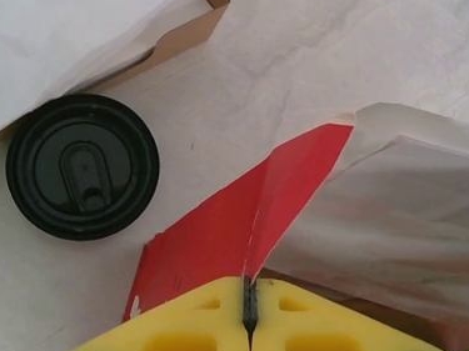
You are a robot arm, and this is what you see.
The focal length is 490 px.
**Question:** To pick up the black lid, how wide is it across?
**Answer:** 9.0 centimeters or so.

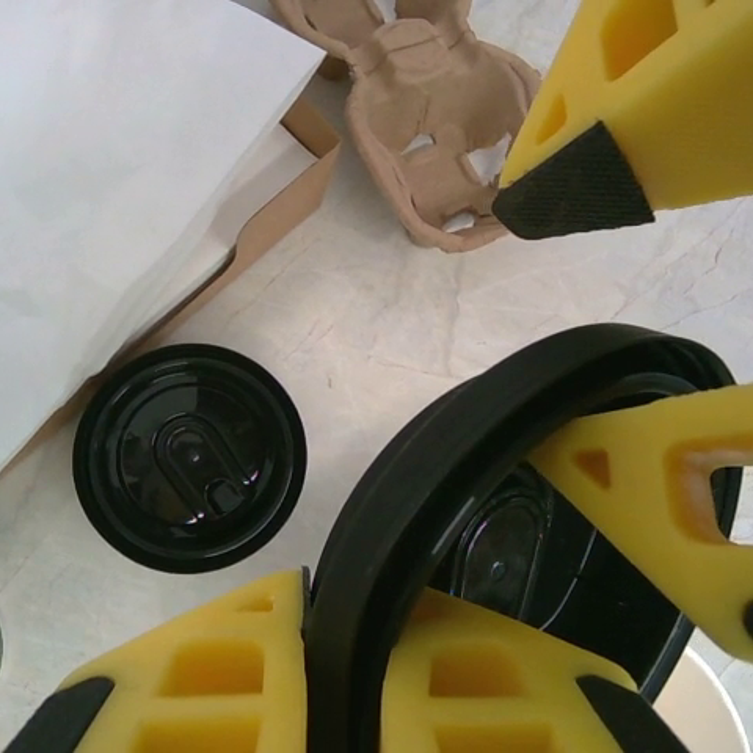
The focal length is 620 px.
**Question:** To pick up the lid seen at column 189, row 451, how wide is it across?
**Answer:** 8.9 centimeters or so.

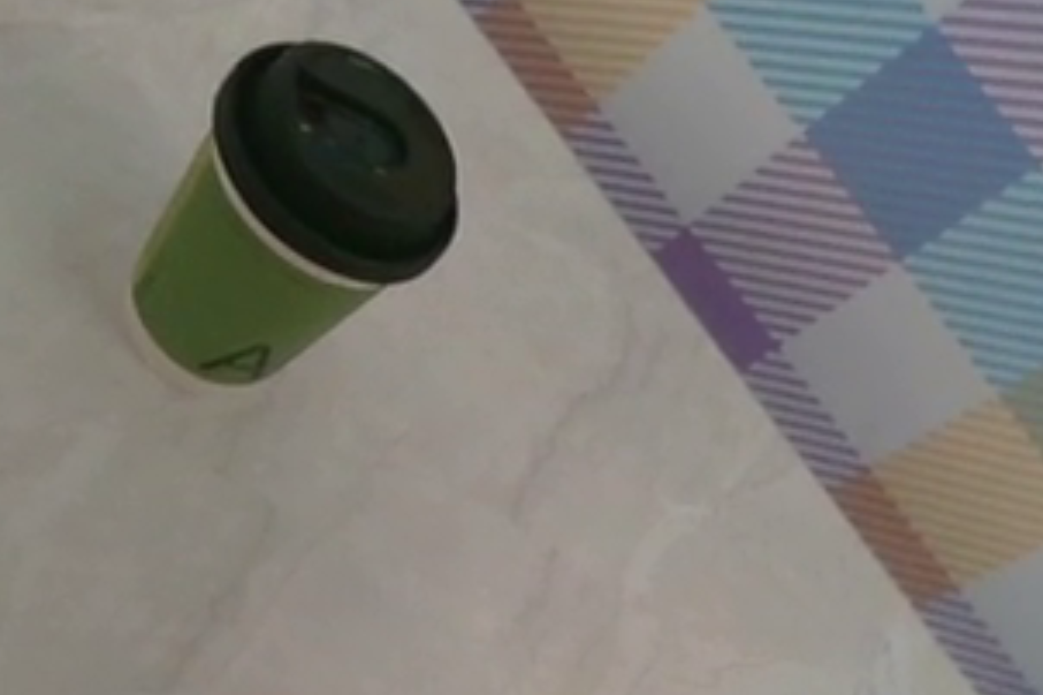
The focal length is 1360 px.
**Question:** To pick up the green cup, how wide is it across?
**Answer:** 8.0 centimeters or so.

